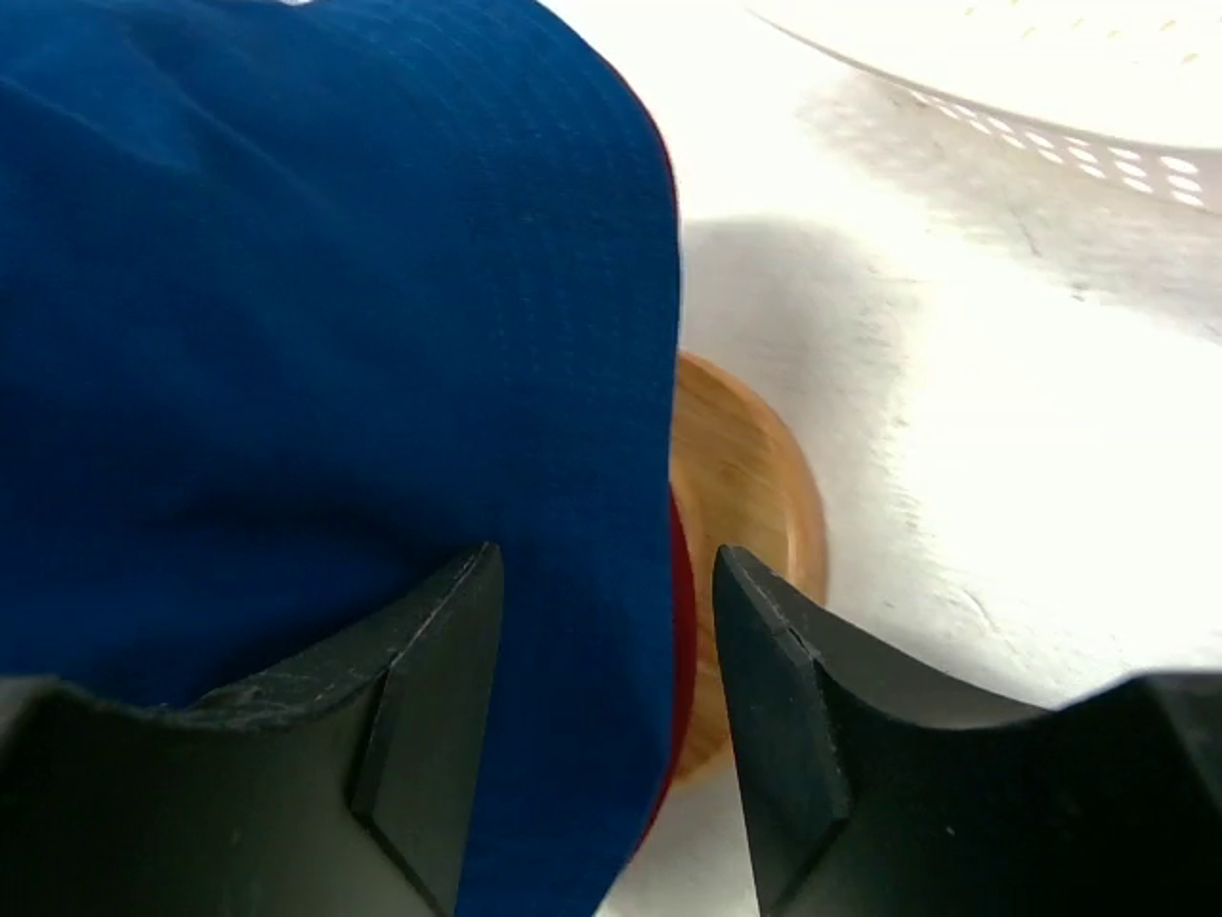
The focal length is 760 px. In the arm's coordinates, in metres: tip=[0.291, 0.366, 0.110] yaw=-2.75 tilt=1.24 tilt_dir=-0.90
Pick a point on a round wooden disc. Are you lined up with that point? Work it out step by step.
Round wooden disc: pixel (749, 514)
Where the gripper would land, going straight down: (602, 552)
Gap right in the picture ≈ -0.008 m, after correcting for the viewing angle (in raw pixels, the point is right of the landing spot)
Gap up in the picture ≈ 0.021 m
Picture right, in the arm's axes = (cos(yaw), sin(yaw)) = (cos(-2.75), sin(-2.75)) = (-0.924, -0.382)
Picture up, in the arm's axes = (-sin(yaw), cos(yaw)) = (0.382, -0.924)
Move = gap right * picture right + gap up * picture up = -0.008 * (-0.924, -0.382) + 0.021 * (0.382, -0.924) = (0.015, -0.016) m
Goal = tip + move = (0.291, 0.366) + (0.015, -0.016) = (0.306, 0.350) m
Length of the move = sqrt(0.015^2 + (-0.016)^2) = 0.022 m
Lined up (within 0.02 m)? 0.022 >= 0.02, so no
